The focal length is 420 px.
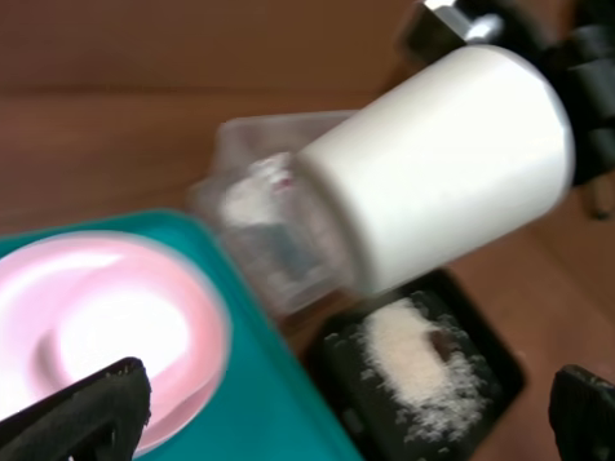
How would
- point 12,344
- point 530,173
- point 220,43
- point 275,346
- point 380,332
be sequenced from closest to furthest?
point 530,173 → point 12,344 → point 275,346 → point 380,332 → point 220,43

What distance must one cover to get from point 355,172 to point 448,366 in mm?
454

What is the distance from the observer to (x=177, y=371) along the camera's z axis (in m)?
0.35

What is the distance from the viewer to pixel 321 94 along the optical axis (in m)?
0.83

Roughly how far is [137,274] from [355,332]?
0.772ft

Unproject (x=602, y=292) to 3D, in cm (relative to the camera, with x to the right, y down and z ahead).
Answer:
(65.0, 13.7, 85.6)

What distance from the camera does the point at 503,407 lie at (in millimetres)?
495

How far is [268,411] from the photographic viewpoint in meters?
0.37

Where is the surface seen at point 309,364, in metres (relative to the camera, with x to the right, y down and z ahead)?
(0.003, 0.132, 0.415)

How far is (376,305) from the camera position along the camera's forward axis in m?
0.52

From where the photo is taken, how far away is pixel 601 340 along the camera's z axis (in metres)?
0.76

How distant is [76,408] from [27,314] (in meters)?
0.31

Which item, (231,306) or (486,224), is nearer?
(486,224)

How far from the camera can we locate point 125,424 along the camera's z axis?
0.296 feet

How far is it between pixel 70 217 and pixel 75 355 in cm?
13.9

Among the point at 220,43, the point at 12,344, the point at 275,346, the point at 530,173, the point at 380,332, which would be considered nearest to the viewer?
the point at 530,173

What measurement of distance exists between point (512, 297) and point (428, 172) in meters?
0.67

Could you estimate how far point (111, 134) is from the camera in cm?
50.0

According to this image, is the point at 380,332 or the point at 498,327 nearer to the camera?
the point at 380,332

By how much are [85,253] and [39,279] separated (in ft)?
0.13

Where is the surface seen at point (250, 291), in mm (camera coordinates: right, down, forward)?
(-57, 62, 434)

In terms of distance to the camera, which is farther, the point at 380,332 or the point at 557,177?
the point at 380,332

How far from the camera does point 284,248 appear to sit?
49.9 centimetres
